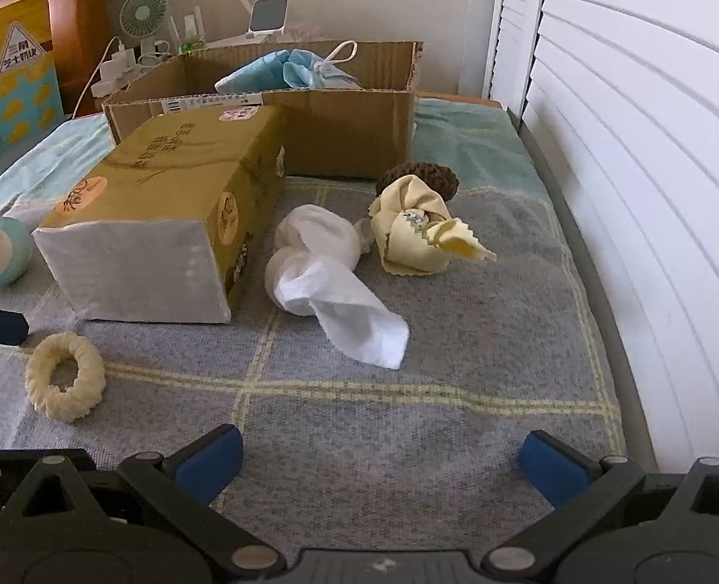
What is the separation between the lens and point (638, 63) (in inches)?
6.86

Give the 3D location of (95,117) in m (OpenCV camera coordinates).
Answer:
(-0.340, -0.231, 0.456)

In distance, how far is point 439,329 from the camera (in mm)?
183

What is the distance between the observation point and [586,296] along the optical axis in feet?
0.686

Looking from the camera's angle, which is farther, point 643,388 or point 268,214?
point 268,214

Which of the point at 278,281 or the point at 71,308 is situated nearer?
the point at 278,281

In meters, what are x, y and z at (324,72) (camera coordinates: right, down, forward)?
(-0.027, -0.162, 0.293)

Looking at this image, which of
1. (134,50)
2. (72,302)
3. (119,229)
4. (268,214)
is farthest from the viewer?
(134,50)

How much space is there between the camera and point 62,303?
20.9 cm

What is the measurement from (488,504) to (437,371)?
0.057 meters

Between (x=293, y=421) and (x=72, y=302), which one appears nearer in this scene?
(x=293, y=421)

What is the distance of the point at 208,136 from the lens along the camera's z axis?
0.207 metres

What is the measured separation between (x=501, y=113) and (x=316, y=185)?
9.05 inches

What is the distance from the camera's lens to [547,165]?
331 mm

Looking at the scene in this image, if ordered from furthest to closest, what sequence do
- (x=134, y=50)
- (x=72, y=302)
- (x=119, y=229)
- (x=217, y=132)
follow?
(x=134, y=50)
(x=217, y=132)
(x=72, y=302)
(x=119, y=229)

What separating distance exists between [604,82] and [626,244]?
112mm

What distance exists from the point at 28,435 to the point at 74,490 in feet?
0.432

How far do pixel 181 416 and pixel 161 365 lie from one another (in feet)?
0.098

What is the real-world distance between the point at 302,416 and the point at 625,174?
203 mm

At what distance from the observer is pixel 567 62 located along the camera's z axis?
0.282 metres

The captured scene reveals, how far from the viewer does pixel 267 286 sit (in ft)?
0.621

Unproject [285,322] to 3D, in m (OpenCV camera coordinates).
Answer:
(-0.033, 0.013, 0.193)

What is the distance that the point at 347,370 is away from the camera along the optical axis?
0.170 meters
